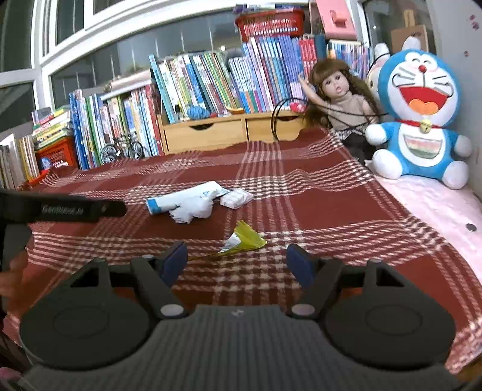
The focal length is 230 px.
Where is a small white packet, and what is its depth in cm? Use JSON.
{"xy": [236, 198], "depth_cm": 30.2}
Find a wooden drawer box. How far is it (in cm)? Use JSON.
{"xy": [223, 130], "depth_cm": 63.8}
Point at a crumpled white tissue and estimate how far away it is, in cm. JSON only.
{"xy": [189, 210], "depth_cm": 28.3}
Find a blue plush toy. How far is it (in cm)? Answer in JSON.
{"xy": [422, 117], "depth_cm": 26.9}
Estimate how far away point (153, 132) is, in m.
0.685
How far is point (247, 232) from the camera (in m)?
0.230
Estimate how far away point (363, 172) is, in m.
0.317
